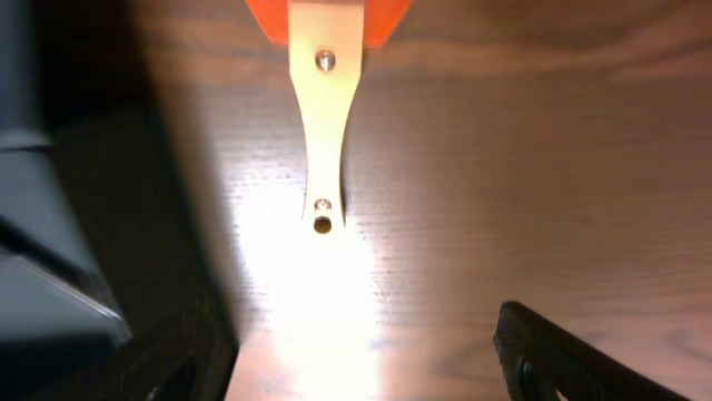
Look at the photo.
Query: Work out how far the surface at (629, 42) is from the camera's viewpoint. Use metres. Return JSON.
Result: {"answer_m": 0.184}
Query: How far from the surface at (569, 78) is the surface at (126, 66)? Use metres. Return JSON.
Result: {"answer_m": 0.231}
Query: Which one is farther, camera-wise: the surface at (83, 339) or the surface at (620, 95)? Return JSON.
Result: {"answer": "surface at (83, 339)"}
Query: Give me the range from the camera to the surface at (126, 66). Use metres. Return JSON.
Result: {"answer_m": 0.182}
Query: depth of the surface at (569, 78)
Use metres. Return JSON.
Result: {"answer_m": 0.190}
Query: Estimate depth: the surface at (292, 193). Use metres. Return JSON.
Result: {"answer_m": 0.214}
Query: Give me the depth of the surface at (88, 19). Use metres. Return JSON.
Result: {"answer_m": 0.173}
